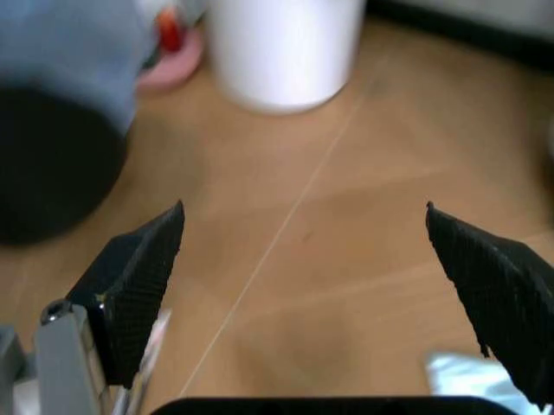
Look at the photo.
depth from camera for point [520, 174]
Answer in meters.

About 0.509m

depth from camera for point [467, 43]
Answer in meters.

About 0.758m

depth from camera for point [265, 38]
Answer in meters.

About 0.537m

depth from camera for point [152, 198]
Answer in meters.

About 0.489m

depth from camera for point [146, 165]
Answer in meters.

About 0.530m

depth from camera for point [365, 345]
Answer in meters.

About 0.361m

